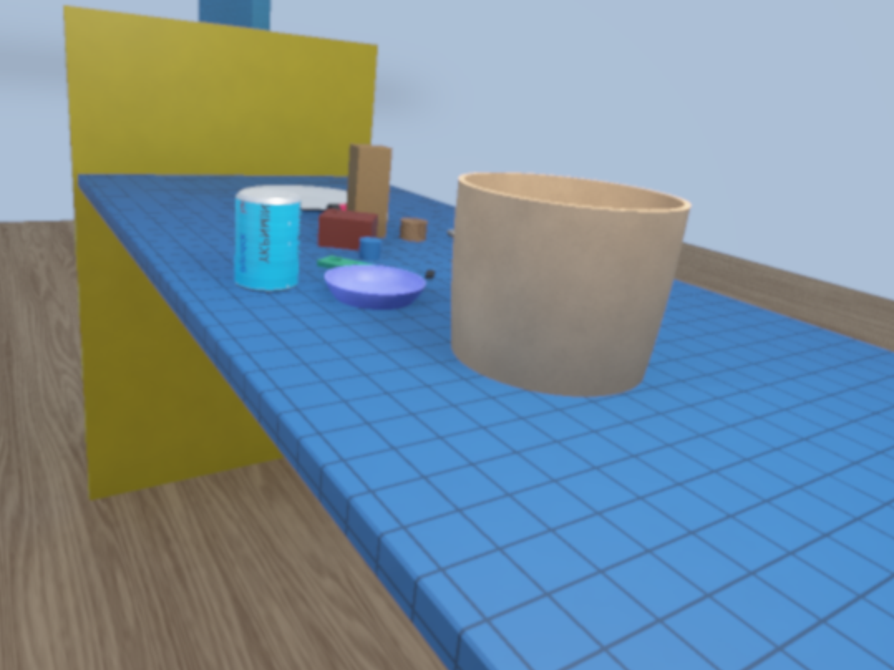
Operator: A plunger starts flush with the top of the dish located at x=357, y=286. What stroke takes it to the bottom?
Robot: 0.017 metres
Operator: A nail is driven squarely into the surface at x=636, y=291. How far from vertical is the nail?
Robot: 87 deg
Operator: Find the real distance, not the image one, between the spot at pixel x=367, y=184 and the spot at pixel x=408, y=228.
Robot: 0.098 metres
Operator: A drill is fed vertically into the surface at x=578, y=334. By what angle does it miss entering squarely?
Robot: 85 deg
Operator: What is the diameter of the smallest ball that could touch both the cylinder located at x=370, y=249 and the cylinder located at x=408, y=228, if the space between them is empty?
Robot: 0.129 metres
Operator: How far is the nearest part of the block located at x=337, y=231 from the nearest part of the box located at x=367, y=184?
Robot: 0.011 metres
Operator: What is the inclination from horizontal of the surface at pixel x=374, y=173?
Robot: 90 deg
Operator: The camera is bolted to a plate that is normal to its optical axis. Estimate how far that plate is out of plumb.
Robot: 20 deg
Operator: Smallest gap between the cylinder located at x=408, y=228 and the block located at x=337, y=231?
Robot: 0.057 metres
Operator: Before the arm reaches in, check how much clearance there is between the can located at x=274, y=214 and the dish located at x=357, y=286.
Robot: 0.035 metres
